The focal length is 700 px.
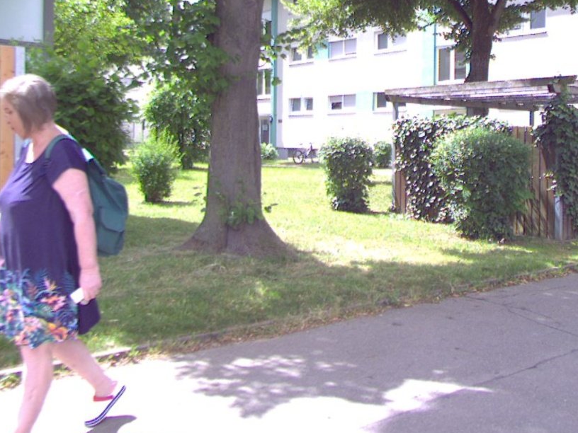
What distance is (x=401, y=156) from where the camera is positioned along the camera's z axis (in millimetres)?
12431

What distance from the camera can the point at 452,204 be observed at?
33.0 ft

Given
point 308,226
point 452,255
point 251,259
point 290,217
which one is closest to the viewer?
point 251,259

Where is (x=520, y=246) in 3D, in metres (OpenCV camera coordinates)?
(3.05, 0.38, 9.13)

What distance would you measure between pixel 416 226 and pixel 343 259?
11.7 ft

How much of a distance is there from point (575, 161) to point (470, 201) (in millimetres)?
1698

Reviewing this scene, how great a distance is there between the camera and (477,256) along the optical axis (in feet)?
26.9

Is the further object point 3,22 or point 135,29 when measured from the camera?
point 3,22

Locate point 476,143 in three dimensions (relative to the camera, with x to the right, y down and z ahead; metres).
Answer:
(2.63, -0.97, 9.62)

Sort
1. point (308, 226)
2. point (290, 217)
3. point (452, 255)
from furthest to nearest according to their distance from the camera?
point (290, 217) > point (308, 226) > point (452, 255)

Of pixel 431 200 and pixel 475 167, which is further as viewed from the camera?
pixel 431 200

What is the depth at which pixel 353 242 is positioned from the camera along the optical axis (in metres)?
9.14

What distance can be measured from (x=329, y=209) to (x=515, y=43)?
1639 centimetres

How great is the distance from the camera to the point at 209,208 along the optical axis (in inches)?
292

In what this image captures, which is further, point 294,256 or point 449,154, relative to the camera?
point 449,154

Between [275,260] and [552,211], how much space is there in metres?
5.05

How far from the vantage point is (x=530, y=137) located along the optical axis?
10.4 m

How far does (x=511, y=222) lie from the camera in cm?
986

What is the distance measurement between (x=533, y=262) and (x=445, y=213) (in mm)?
3924

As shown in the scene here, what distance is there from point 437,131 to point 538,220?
221cm

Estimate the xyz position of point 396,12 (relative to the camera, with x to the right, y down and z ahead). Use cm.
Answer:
(331, -600, 2091)

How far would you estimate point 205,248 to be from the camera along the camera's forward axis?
7.33 meters

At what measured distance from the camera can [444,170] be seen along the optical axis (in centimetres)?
1016
